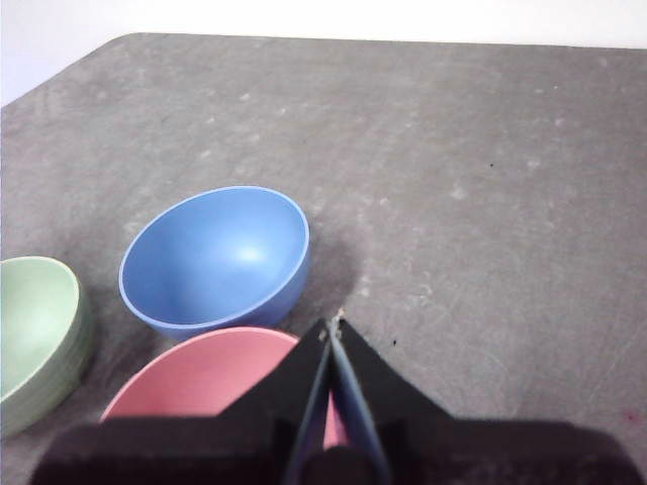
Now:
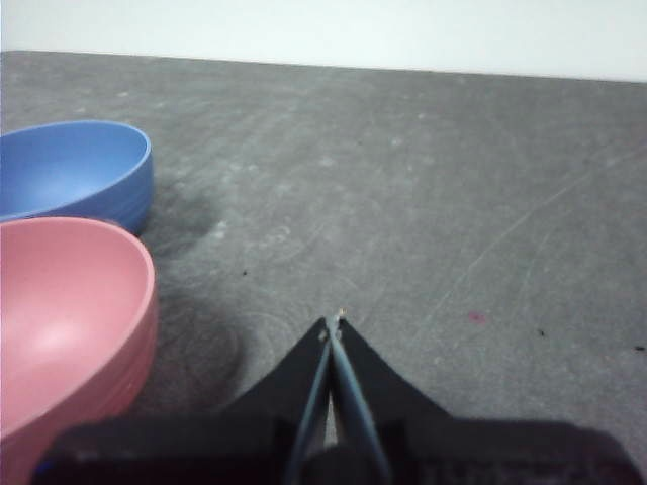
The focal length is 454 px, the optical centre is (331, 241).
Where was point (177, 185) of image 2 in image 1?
[316, 225]
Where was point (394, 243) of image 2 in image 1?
[540, 312]
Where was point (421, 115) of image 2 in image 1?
[558, 121]
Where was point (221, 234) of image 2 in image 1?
[367, 292]
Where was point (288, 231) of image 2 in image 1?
[430, 291]
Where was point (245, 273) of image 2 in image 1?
[394, 342]
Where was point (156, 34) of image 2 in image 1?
[265, 14]
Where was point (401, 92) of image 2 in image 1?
[533, 83]
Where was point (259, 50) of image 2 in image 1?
[371, 26]
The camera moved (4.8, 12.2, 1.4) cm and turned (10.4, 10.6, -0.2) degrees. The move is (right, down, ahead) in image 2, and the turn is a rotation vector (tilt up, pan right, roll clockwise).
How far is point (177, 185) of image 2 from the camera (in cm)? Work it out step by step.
Match in image 1: (316, 225)
Lens distortion: small
Corrected for the turn = (316, 225) rotated by (-10.4, -10.6, 0.2) degrees = (229, 309)
Disparity in y = 309 − 185 = 124 px
Pixels from centre = 309 − 241 = 68 px
Depth = (focal length × move down − pixels from centre × move ahead) / disparity = (454 × 12.2 − 68 × 1.4) / 124 = (5538.8 − 95.2) / 124 = 5443.6 / 124 = 43.9 cm
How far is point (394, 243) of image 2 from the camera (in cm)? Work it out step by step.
Match in image 1: (540, 312)
Lens distortion: small
Corrected for the turn = (540, 312) rotated by (-10.4, -10.6, 0.2) degrees = (451, 393)
Disparity in y = 393 − 243 = 150 px
Pixels from centre = 393 − 241 = 152 px
Depth = (focal length × move down − pixels from centre × move ahead) / disparity = (454 × 12.2 − 152 × 1.4) / 150 = (5538.8 − 212.8) / 150 = 5326 / 150 = 35.5 cm
